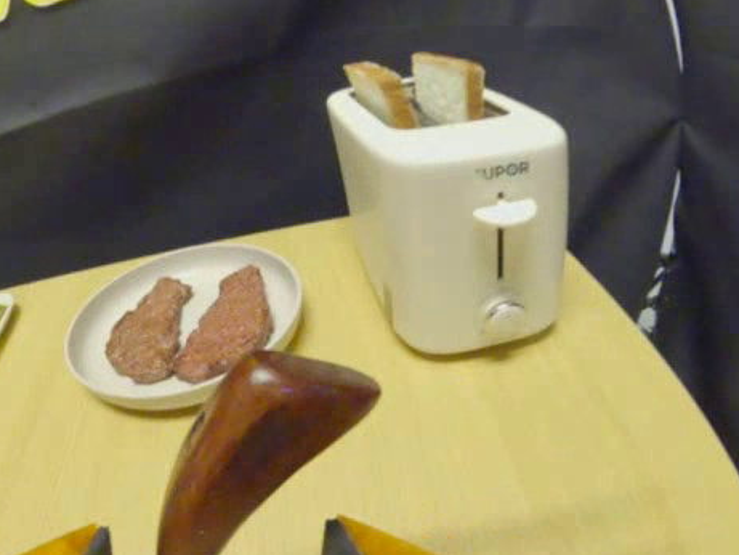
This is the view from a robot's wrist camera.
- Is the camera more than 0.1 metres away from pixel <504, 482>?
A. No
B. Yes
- B.
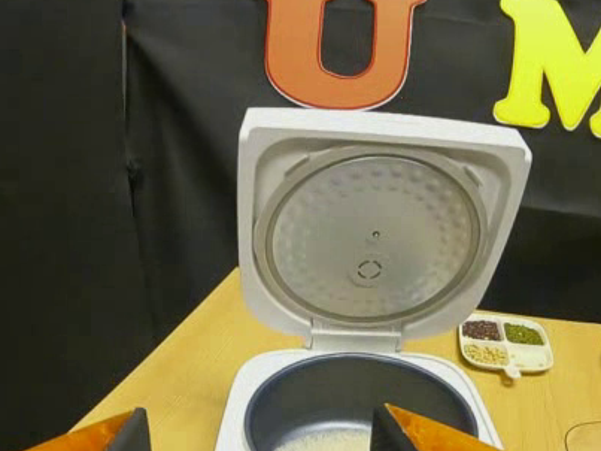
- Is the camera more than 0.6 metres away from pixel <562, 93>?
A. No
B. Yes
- B.
